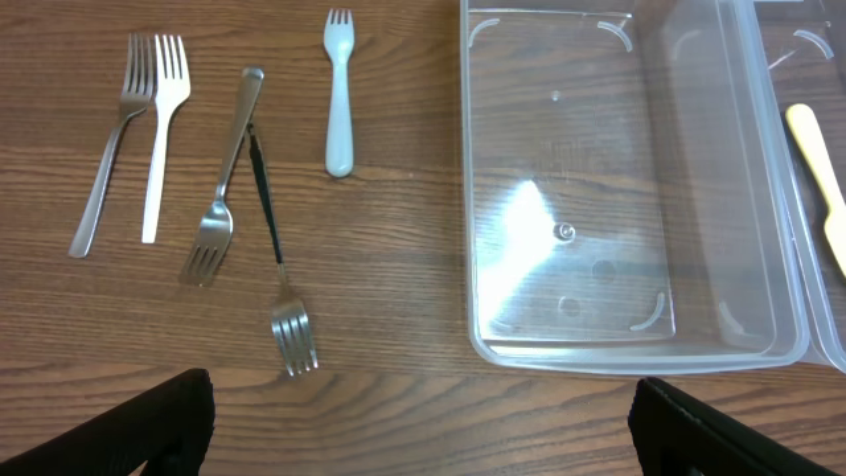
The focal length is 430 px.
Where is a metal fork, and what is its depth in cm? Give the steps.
Location: (139, 83)
Edge pixels: (87, 252), (148, 38)
Span in pixels = √((148 - 87)² + (252 - 38)²) = 223 px
Actual span ≈ 18.7 cm
Depth = focal length · actual span / span in pixels = 430 · 18.7 / 223 = 36.1 cm
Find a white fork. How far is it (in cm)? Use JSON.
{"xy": [172, 60], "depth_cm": 35.9}
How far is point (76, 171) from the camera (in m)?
0.334
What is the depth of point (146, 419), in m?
0.073
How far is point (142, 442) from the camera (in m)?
0.072
